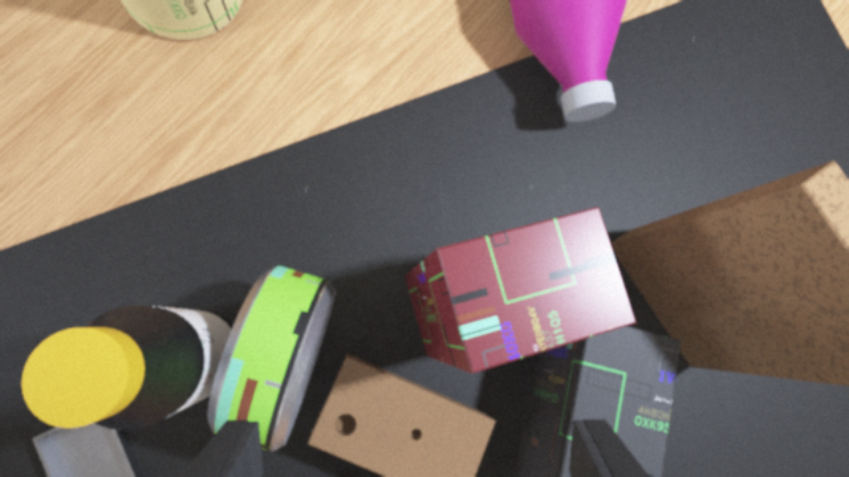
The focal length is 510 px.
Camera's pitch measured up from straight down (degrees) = 13 deg
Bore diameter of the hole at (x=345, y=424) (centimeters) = 1.1 cm
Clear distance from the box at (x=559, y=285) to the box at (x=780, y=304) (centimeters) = 6.4 cm
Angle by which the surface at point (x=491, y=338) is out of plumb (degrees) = 90 deg
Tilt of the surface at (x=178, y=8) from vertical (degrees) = 0 deg
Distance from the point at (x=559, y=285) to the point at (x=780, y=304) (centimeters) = 11.4 cm
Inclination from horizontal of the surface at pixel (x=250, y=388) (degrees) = 17 deg
